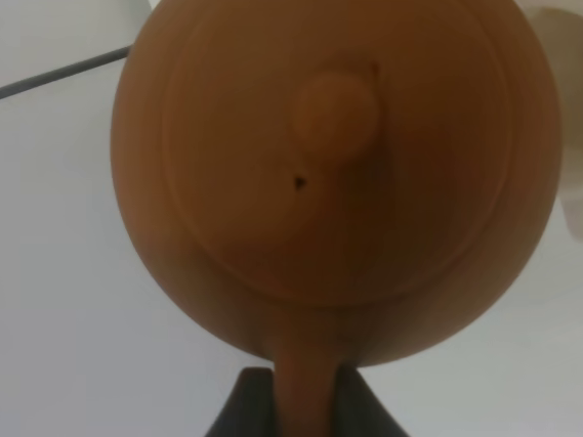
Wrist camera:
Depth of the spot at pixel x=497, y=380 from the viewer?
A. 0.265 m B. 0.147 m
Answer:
A. 0.265 m
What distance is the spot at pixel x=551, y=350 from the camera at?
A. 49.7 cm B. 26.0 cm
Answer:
B. 26.0 cm
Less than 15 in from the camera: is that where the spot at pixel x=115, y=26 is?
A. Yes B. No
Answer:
A. Yes
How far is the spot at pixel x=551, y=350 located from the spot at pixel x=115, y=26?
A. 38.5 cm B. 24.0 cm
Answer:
B. 24.0 cm
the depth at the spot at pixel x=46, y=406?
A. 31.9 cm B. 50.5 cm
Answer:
A. 31.9 cm
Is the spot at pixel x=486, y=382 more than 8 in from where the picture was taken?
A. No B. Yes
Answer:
B. Yes
